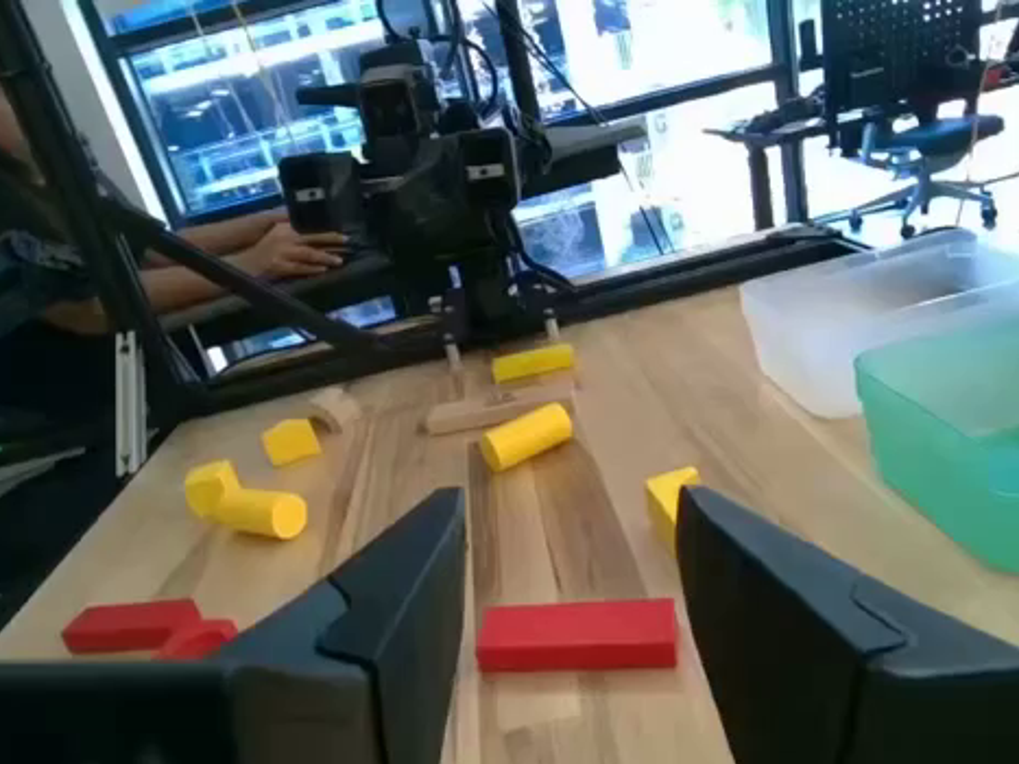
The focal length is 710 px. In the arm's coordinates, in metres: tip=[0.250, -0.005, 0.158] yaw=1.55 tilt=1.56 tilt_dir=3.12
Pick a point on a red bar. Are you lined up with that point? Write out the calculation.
Red bar: at (570, 636)
Spot straight below the gripper: below the image
Offset right in the image ~ -0.020 m
Offset up in the image ~ 0.163 m
Image right, in the arm's axes = (cos(yaw), sin(yaw)) = (cos(1.55), sin(1.55)) = (0.021, 1.000)
Image up, in the arm's axes = (-sin(yaw), cos(yaw)) = (-1.000, 0.021)
Move = offset right * image right + offset up * image up = -0.020 * (0.021, 1.000) + 0.163 * (-1.000, 0.021) = (-0.163, -0.017) m
New position = tip + move = (0.250, -0.005) + (-0.163, -0.017) = (0.087, -0.022) m
Length of the move = sqrt((-0.163)**2 + (-0.017)**2) = 0.164 m
Lined up (within 0.02 m)? 0.164 >= 0.02, so no
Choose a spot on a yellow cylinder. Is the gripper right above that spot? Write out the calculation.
Yellow cylinder: at (531, 435)
Spot straight below the gripper: below the image
Offset right in the image ~ -0.031 m
Offset up in the image ~ 0.356 m
Image right, in the arm's axes = (cos(yaw), sin(yaw)) = (cos(1.55), sin(1.55)) = (0.021, 1.000)
Image up, in the arm's axes = (-sin(yaw), cos(yaw)) = (-1.000, 0.021)
Move = offset right * image right + offset up * image up = -0.031 * (0.021, 1.000) + 0.356 * (-1.000, 0.021) = (-0.357, -0.024) m
New position = tip + move = (0.250, -0.005) + (-0.357, -0.024) = (-0.107, -0.029) m
Length of the move = sqrt((-0.357)**2 + (-0.024)**2) = 0.358 m
Lined up (within 0.02 m)? 0.358 >= 0.02, so no
